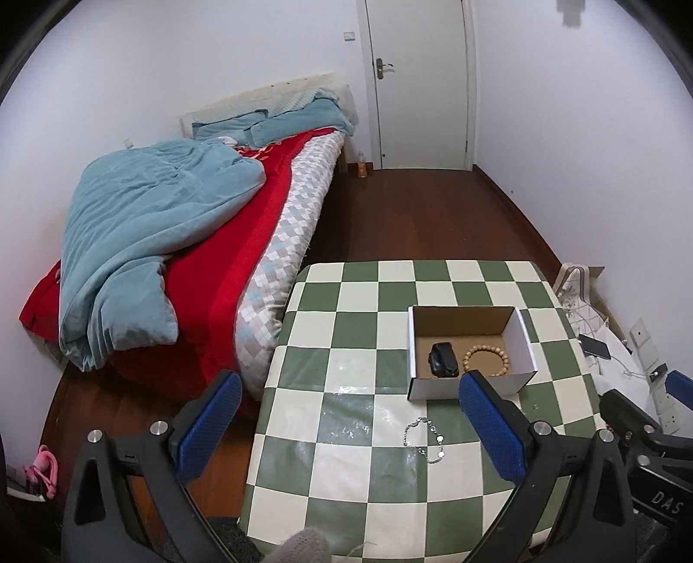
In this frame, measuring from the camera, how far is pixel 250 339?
1.549ft

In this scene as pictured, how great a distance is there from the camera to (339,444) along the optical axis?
323 mm

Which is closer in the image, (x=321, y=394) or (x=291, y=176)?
(x=321, y=394)

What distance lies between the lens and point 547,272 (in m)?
1.149

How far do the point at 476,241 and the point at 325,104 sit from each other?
1.518 metres

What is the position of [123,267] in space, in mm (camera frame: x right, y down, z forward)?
(-493, -58, 424)

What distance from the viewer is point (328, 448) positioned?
32.0 centimetres

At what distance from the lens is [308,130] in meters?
1.618

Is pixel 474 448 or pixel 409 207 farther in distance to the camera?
pixel 409 207

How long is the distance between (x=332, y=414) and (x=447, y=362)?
0.179 m

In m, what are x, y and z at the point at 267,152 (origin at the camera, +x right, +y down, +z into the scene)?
(-0.492, -0.849, 1.385)

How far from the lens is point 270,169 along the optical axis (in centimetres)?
103.8

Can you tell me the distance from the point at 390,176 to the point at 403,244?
1062 millimetres

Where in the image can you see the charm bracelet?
(427, 440)

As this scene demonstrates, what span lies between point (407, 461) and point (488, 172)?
228.0 centimetres

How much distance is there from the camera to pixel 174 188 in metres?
0.687

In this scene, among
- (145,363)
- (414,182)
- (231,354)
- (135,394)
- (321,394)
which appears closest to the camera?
(321,394)

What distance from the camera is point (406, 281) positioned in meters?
0.538
